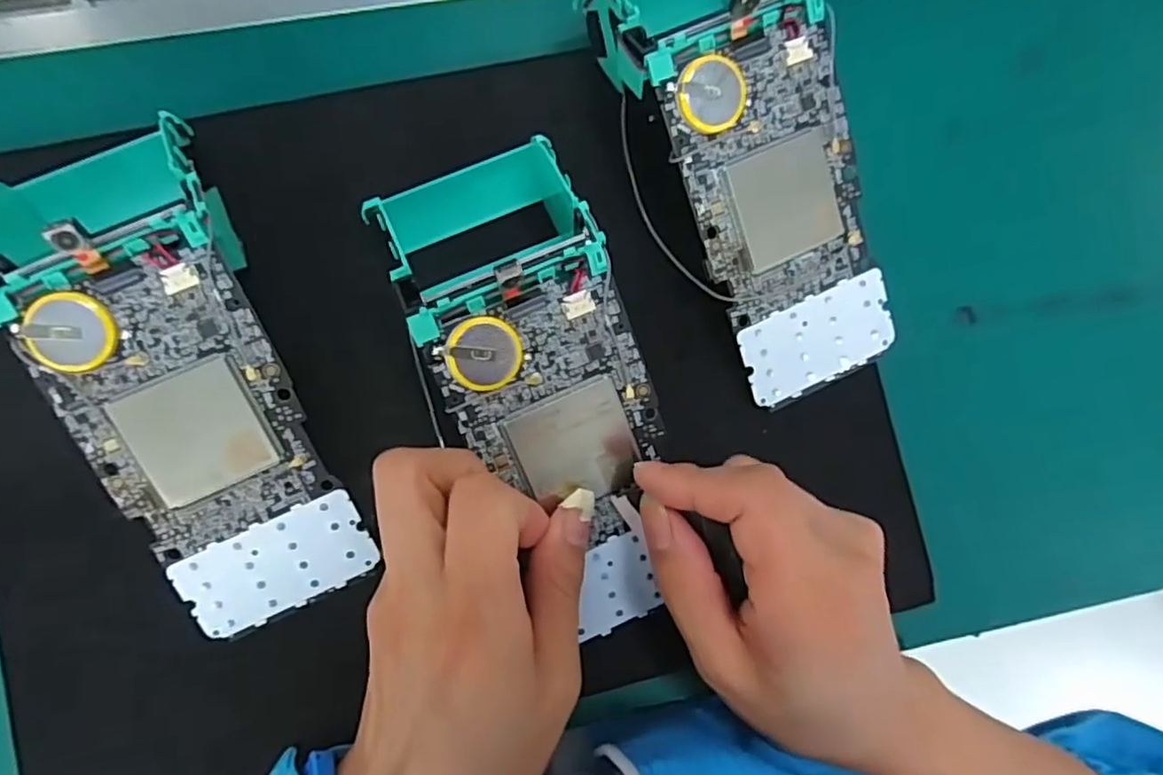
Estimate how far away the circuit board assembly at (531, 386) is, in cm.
23.5
